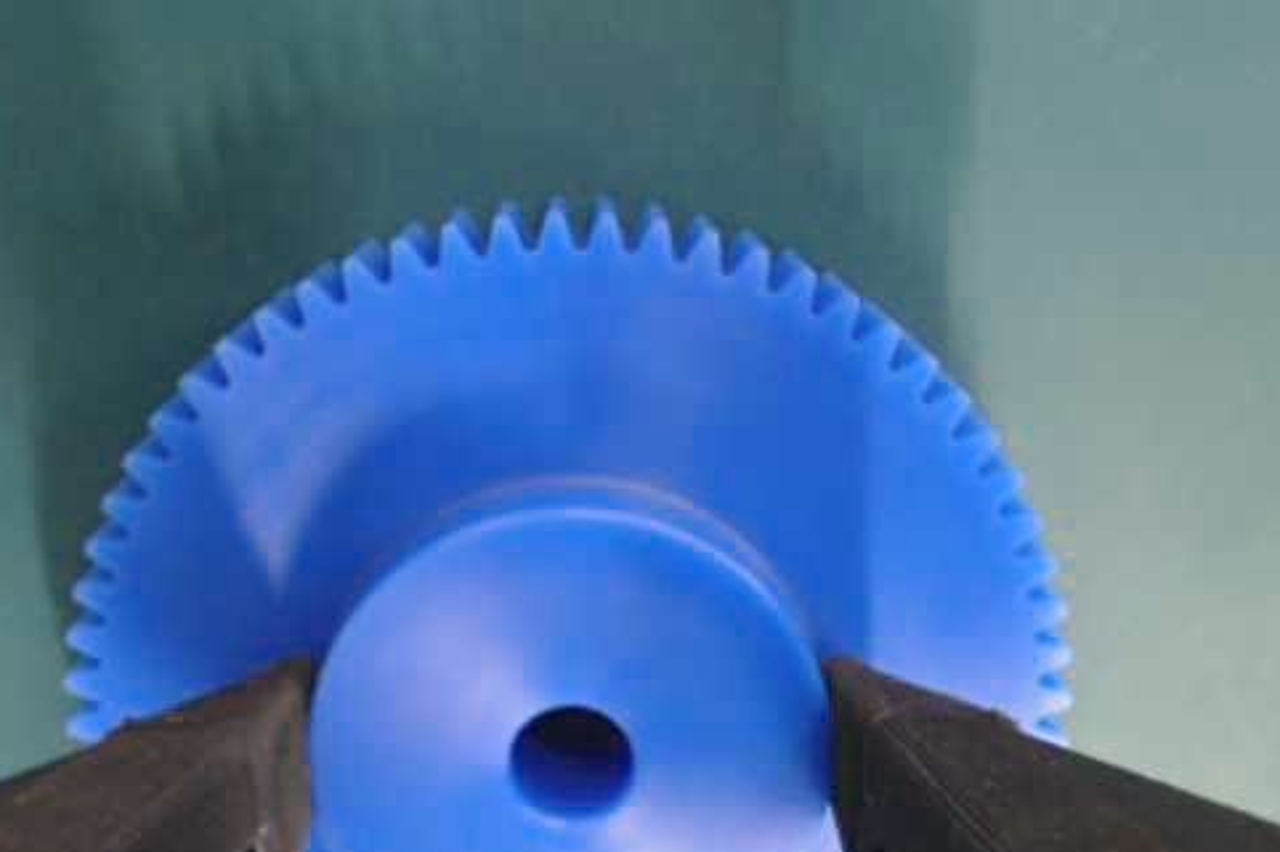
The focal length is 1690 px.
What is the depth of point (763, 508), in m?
0.17
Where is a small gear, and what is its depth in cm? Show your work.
Location: (601, 622)
Edge pixels: (314, 835), (978, 420)
Size in the image = √((978 − 314)² + (835 − 420)²) = 783 px
Physical size ≈ 7.7 cm
Distance = focal length × physical size ÷ size in the image = 1690 × 7.7 ÷ 783 = 16.6 cm
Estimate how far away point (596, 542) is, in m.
0.15
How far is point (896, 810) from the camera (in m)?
0.14
